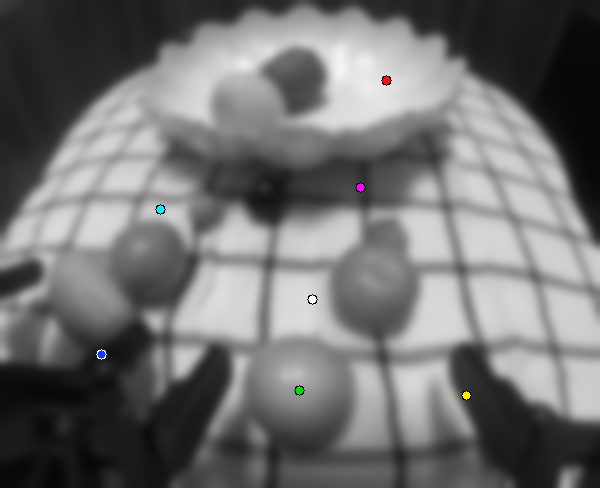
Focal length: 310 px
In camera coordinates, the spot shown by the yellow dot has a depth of 9 centimetres.
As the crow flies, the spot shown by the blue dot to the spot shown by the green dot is 9 centimetres.
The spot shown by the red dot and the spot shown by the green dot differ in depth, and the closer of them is the spot shown by the green dot.
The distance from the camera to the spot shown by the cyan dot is 22 centimetres.
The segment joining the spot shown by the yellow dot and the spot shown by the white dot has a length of 10 centimetres.
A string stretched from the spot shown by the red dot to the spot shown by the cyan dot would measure 25 centimetres.
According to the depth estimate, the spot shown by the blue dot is 11 centimetres from the camera.
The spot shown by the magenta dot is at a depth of 22 centimetres.
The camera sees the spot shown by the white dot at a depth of 17 centimetres.
